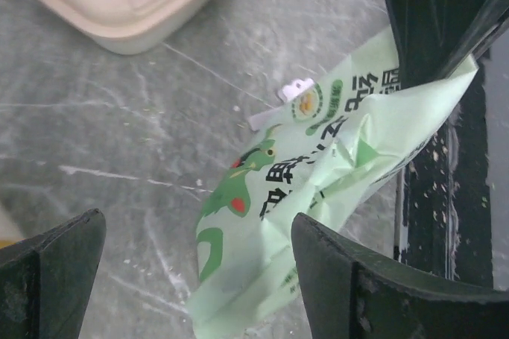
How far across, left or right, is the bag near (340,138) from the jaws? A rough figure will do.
0.07 meters right, roughly.
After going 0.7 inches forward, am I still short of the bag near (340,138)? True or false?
True.
